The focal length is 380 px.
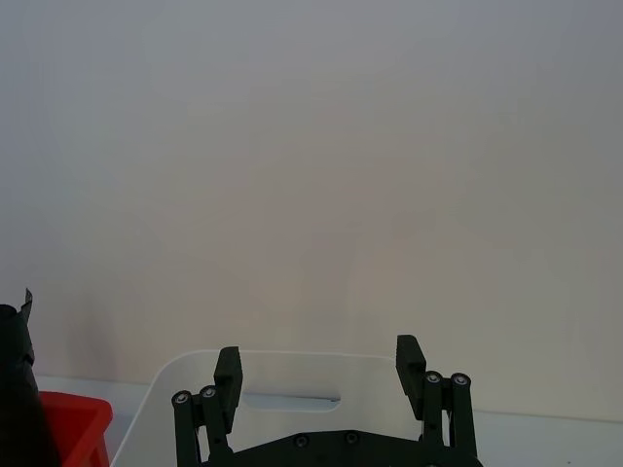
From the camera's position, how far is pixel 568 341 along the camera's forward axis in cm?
36.4

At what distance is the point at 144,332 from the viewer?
382 mm

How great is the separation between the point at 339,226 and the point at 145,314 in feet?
0.688

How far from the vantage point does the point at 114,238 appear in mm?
339

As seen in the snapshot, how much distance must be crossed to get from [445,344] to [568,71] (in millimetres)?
250

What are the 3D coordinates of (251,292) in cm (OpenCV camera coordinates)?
(-5.4, 5.4, 35.6)

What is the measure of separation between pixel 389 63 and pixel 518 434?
1.220 feet

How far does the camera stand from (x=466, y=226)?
0.319m

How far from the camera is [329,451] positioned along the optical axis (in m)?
0.107

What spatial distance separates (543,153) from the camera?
290mm

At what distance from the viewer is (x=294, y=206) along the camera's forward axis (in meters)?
0.319

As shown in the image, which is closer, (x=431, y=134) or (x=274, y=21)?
(x=274, y=21)

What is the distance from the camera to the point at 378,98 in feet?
0.918

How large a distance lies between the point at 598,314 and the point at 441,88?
0.260m

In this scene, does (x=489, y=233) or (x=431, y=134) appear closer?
(x=431, y=134)

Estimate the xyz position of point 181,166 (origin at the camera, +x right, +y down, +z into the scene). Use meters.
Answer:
(-0.103, -0.054, 0.309)

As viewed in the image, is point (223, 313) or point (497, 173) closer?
point (497, 173)

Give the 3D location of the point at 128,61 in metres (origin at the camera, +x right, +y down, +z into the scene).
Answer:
(-0.133, -0.126, 0.277)

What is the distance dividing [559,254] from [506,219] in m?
0.060

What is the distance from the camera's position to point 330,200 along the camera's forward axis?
0.315 metres

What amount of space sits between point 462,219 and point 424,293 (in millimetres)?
76

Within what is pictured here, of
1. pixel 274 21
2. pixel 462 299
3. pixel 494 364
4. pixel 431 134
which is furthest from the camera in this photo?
pixel 494 364

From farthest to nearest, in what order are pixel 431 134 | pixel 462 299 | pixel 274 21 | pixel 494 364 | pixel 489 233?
pixel 494 364 → pixel 462 299 → pixel 489 233 → pixel 431 134 → pixel 274 21
